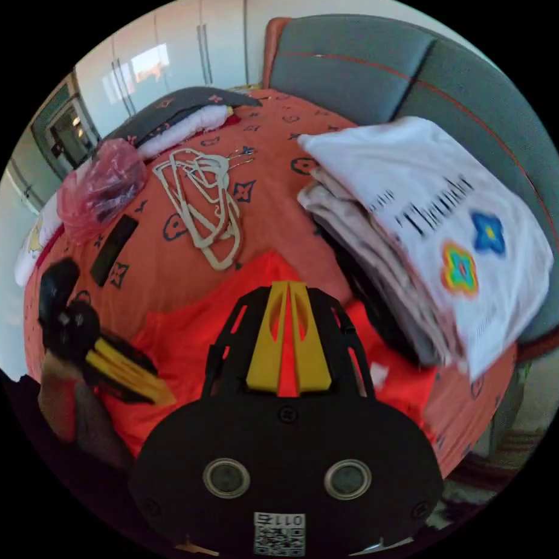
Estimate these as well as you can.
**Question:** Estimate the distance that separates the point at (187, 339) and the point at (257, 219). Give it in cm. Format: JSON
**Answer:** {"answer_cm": 22.8}

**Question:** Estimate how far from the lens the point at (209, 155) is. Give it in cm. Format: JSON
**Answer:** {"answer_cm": 36.4}

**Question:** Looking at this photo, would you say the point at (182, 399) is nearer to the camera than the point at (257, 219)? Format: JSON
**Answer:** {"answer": true}

